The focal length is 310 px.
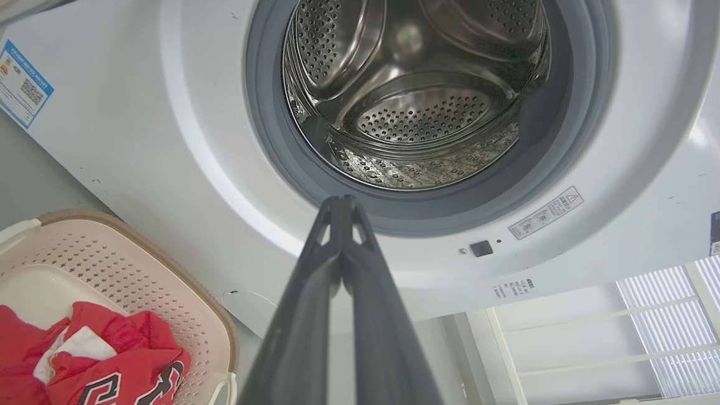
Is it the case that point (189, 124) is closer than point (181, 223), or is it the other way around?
point (189, 124)

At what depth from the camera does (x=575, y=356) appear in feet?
6.554

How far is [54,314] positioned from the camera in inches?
14.71

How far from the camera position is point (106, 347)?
34.1 centimetres

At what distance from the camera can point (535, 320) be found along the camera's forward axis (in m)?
2.001

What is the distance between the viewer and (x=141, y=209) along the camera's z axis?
0.434m

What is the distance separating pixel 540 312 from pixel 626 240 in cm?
194.5

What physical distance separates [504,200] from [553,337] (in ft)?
7.030

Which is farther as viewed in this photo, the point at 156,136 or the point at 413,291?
the point at 413,291

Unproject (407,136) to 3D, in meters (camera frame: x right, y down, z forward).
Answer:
(0.115, -0.160, 0.753)

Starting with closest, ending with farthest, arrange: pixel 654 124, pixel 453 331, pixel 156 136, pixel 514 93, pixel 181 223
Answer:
pixel 654 124 < pixel 156 136 < pixel 181 223 < pixel 514 93 < pixel 453 331

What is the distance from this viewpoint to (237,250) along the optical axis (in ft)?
1.480

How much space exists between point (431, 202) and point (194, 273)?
1.324ft

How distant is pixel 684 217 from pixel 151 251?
1.949ft

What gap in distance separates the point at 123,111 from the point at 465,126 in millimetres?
656

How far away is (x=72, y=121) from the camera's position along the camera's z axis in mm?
357

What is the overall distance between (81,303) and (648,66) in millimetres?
670

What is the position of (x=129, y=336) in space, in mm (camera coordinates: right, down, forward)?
(-294, 172, 381)

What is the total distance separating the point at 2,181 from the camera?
1.207 feet

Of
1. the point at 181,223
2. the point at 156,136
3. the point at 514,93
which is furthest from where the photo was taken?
the point at 514,93

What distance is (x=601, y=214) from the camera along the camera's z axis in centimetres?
33.7

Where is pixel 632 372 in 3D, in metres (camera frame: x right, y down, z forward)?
(1.654, 1.032, 1.906)

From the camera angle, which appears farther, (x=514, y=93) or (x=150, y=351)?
(x=514, y=93)
